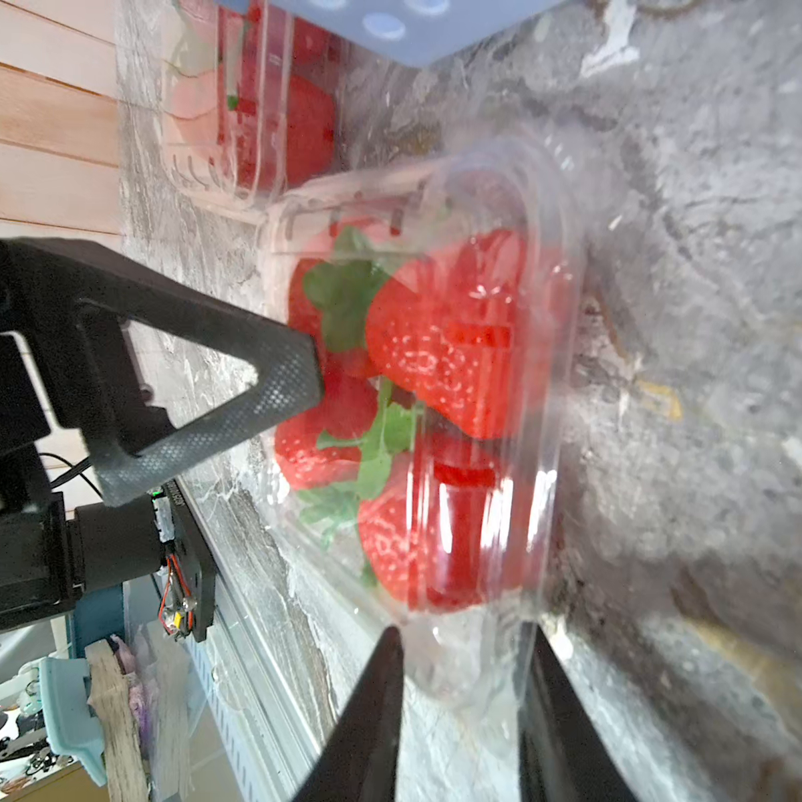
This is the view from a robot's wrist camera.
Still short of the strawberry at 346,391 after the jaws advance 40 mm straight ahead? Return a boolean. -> false
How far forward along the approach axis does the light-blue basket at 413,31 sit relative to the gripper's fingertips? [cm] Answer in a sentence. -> Along the tool axis, the light-blue basket at 413,31 sits beyond the tool tip by 7.1 cm.
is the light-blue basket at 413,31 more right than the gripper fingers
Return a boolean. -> false
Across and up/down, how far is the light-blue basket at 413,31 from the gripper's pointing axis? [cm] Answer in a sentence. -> The sideways and vertical offset from the gripper's axis to the light-blue basket at 413,31 is 1.4 cm to the left and 11.3 cm up.
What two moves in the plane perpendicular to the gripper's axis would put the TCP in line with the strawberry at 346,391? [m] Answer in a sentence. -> In the gripper frame, pointing the fingers straight at the strawberry at 346,391 calls for a shift of 0.028 m to the left and 0.043 m up.
